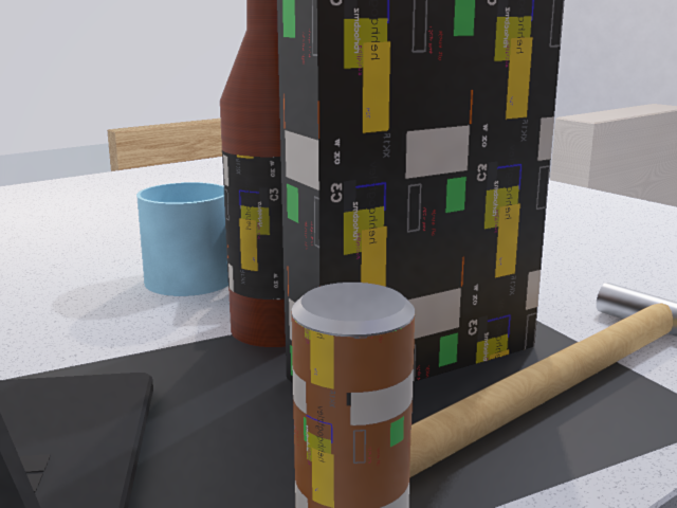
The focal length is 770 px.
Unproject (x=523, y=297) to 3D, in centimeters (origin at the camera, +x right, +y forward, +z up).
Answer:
(13.9, 57.6, -3.3)

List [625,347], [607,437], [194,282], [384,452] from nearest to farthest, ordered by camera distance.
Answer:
[384,452] → [607,437] → [625,347] → [194,282]

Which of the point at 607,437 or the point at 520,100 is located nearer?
the point at 607,437

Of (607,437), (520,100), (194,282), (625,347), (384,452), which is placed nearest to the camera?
(384,452)

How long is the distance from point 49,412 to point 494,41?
1.210 feet

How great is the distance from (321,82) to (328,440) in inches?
8.41

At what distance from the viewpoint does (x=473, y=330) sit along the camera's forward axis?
559 millimetres

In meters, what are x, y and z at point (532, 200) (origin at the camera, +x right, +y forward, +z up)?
(0.140, 0.553, 0.039)

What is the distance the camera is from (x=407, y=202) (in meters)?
0.50

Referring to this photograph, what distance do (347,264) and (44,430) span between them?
0.21m

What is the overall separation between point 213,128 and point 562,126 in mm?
1281

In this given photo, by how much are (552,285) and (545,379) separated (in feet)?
0.80

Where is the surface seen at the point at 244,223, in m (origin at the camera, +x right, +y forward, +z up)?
(-0.070, 0.572, 0.023)

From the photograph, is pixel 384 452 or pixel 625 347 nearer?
pixel 384 452

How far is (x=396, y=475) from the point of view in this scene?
33.5cm

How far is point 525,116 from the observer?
528mm

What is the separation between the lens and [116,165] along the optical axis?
8.783 feet

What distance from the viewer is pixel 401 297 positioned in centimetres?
33.2

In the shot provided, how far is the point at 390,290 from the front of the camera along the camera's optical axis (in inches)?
13.41

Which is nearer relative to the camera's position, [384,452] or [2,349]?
[384,452]

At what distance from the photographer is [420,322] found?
0.53 m

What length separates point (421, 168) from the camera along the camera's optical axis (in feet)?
1.62

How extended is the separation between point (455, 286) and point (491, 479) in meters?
0.15
